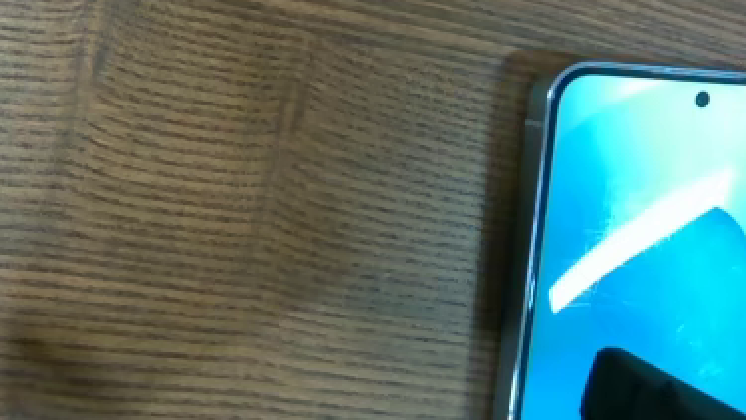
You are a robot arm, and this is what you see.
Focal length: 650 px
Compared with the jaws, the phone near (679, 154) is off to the right.
